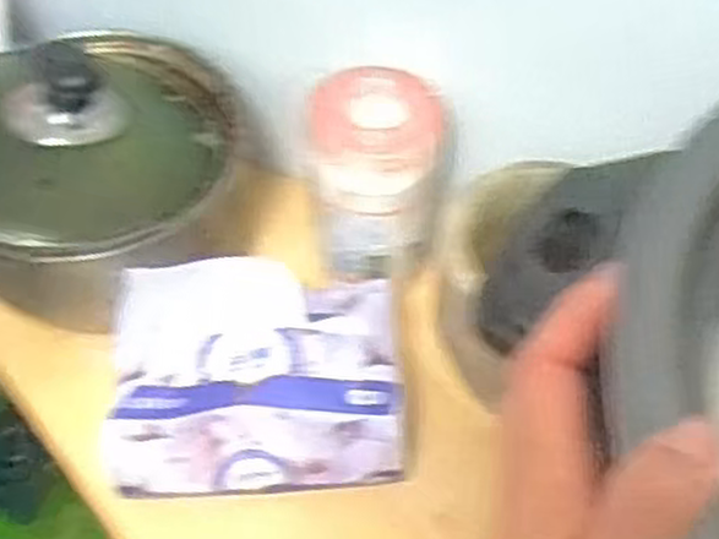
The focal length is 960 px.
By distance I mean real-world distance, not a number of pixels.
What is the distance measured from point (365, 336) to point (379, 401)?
0.106 ft

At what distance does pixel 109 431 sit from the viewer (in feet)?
1.533

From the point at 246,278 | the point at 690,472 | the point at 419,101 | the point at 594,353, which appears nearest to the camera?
the point at 690,472

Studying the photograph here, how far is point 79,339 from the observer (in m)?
0.526

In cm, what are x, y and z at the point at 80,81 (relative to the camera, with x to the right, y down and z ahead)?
(-14.4, -9.7, 50.6)

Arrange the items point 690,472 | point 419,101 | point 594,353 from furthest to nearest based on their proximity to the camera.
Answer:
1. point 419,101
2. point 594,353
3. point 690,472

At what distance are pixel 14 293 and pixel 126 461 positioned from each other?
111mm

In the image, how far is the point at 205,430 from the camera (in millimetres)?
473

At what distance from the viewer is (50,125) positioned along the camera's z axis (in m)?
0.505

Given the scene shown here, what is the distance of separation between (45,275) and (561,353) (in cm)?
32.9

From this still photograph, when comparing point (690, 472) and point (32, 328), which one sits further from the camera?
point (32, 328)

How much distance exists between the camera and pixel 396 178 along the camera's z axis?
1.604ft

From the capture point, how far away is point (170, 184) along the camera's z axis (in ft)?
1.779

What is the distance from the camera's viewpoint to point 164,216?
0.530 meters

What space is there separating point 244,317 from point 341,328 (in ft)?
0.153

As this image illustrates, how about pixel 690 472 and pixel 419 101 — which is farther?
pixel 419 101

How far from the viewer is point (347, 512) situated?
0.507 metres

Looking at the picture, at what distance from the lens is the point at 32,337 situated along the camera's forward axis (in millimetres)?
523

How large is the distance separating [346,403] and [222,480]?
0.244ft

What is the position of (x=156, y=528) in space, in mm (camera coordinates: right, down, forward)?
(-102, 130, 490)

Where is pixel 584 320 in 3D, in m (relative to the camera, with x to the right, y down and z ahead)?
(0.065, 0.015, 0.273)

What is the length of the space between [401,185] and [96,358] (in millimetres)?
191

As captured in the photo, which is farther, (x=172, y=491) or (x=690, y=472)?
(x=172, y=491)
